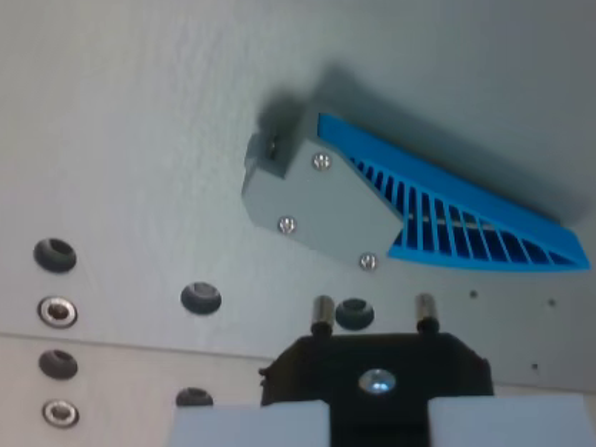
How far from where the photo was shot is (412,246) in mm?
340

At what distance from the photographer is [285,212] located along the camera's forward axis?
325 mm

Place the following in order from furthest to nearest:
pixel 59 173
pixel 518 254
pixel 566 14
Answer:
1. pixel 59 173
2. pixel 518 254
3. pixel 566 14

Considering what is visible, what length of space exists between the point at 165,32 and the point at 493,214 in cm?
14.5

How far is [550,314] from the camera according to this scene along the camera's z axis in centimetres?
38.9

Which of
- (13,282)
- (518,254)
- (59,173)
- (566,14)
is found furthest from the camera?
(13,282)

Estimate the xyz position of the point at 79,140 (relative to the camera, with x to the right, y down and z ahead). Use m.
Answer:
(-0.089, -0.034, 0.362)

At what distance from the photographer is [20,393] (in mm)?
431

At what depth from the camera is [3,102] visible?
0.356 meters

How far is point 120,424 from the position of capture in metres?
0.437

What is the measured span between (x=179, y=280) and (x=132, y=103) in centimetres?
8.5

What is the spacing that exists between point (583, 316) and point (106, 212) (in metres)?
0.216

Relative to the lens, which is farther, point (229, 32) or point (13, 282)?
point (13, 282)

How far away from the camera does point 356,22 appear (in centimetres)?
32.9

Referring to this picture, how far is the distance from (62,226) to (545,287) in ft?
0.698

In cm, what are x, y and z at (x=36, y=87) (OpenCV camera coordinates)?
(-10.3, -5.4, 35.2)

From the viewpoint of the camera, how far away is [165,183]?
36.9 cm

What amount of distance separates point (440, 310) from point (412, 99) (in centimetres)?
10.3

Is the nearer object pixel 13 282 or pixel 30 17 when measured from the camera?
pixel 30 17

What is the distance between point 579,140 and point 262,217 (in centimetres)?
13.3

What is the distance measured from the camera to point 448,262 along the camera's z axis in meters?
0.340

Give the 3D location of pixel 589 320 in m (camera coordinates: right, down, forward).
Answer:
(0.132, 0.044, 0.389)

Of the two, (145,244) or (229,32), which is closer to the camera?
(229,32)
